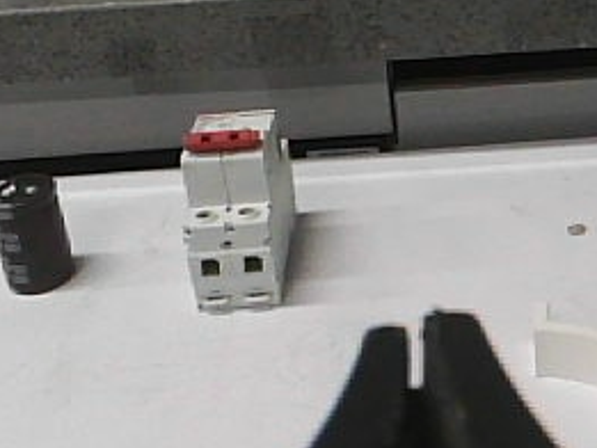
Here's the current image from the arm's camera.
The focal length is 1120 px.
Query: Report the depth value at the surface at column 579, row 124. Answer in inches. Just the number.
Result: 23.0
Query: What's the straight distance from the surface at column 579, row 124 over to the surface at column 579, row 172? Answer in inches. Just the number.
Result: 1.7
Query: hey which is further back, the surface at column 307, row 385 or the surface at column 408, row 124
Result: surface at column 408, row 124
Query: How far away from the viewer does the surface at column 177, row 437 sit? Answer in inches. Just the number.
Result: 16.7
